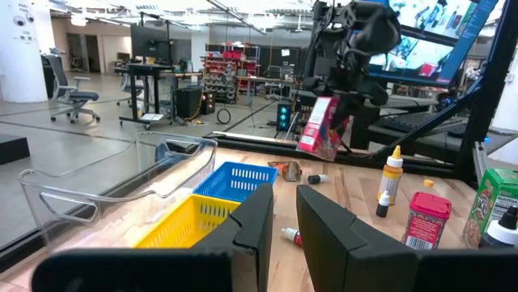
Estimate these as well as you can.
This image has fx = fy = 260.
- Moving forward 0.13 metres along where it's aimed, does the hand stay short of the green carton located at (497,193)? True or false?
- true
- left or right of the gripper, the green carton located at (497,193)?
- right
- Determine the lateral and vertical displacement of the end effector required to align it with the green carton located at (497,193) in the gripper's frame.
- 0.328 metres right / 0.132 metres down
